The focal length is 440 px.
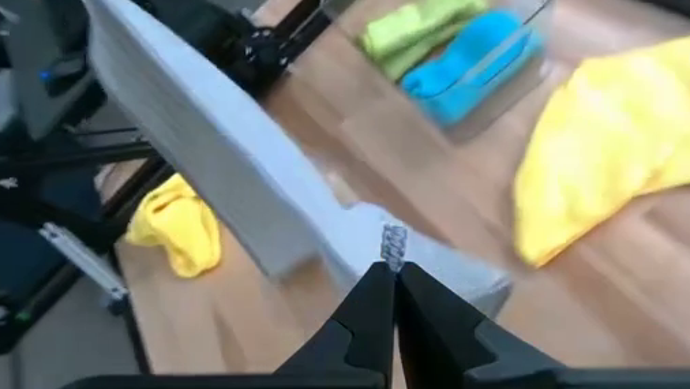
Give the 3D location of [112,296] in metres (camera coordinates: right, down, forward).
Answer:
(-0.354, 0.156, 0.673)

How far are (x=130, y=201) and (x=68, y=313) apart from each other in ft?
0.68

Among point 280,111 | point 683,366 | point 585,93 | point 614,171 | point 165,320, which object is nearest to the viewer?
point 683,366

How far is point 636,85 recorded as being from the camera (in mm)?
418

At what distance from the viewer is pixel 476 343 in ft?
0.21

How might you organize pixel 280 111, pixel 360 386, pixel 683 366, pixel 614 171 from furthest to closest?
1. pixel 280 111
2. pixel 614 171
3. pixel 683 366
4. pixel 360 386

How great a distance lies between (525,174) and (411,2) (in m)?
0.33

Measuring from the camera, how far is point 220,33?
0.65 meters

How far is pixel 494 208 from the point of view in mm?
448

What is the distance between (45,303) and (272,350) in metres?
0.48

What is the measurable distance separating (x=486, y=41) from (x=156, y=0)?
0.42 metres

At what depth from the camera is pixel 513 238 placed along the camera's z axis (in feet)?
1.40

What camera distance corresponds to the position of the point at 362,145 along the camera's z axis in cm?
56.5

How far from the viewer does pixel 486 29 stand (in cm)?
50.4

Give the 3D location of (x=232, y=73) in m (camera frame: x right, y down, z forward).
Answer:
(-0.172, -0.186, 0.688)

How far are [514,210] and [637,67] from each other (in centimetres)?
18.3

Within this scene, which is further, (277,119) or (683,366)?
(277,119)

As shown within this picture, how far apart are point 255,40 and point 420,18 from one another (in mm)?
269

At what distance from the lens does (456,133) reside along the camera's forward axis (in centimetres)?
50.6

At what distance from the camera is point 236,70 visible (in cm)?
68.7

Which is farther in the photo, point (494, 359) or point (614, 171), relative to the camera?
point (614, 171)

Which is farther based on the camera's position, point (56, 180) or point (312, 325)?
point (56, 180)

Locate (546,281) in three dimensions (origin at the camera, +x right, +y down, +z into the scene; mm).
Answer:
(184, 80, 396)
